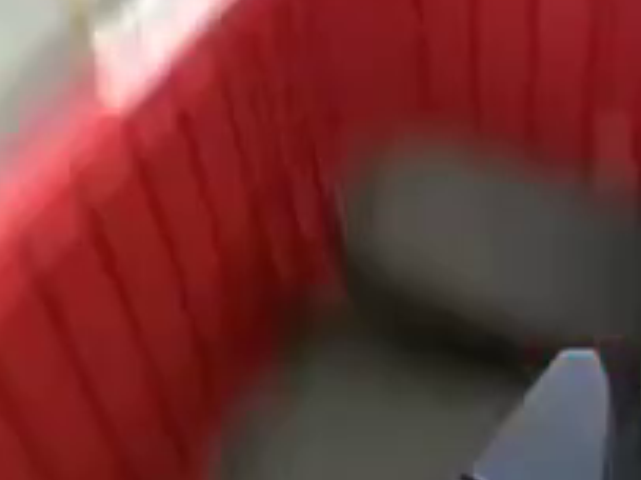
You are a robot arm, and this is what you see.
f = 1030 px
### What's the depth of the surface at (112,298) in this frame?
about 39.6 centimeters

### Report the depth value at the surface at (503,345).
about 40.4 centimeters

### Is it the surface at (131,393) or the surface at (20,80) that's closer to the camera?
the surface at (131,393)

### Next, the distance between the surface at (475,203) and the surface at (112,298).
about 15.2 centimeters

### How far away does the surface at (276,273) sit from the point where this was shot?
about 51.8 centimeters

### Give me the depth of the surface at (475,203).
about 44.1 centimeters

